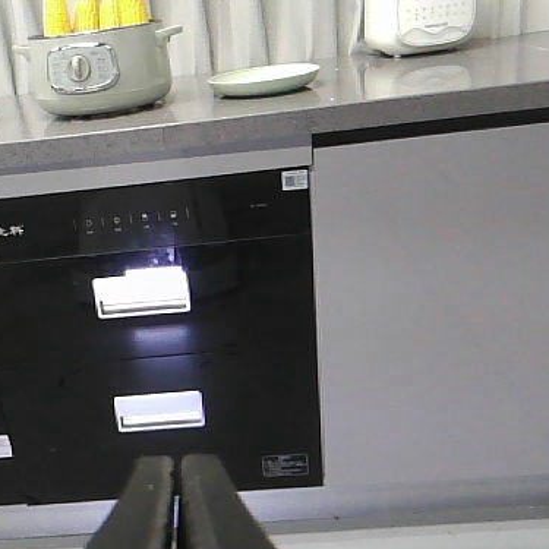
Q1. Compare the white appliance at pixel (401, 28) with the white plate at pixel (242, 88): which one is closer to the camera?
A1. white plate

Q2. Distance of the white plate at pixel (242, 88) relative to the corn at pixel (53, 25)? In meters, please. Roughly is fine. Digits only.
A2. 0.4

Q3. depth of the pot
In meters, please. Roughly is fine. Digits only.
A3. 1.2

